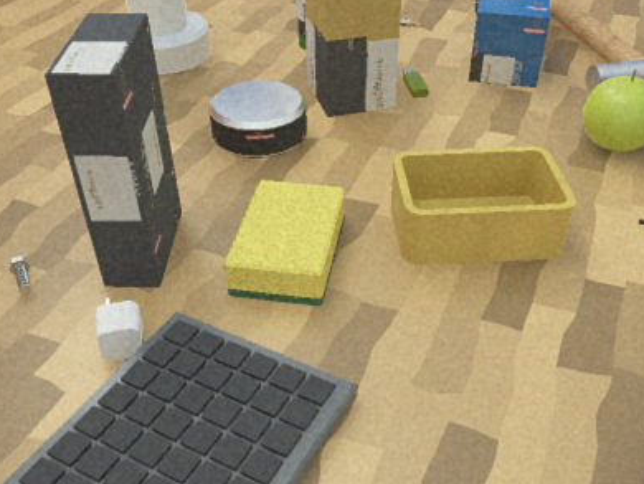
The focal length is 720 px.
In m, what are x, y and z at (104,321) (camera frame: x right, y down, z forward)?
(-0.131, 0.048, 0.434)

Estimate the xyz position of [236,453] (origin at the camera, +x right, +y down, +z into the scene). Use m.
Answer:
(-0.044, 0.110, 0.369)

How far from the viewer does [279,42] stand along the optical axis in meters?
0.816

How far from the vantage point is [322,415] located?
0.391 m

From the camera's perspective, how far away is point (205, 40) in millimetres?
762

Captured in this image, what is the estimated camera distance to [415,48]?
799mm

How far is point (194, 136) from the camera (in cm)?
65.6

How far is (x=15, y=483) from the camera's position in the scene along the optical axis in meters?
0.361

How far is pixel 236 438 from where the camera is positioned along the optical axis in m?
0.377

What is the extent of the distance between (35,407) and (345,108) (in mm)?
391

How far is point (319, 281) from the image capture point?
46.5cm

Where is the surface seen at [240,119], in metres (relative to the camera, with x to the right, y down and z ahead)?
(-0.068, -0.102, 0.607)

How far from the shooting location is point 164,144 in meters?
0.508
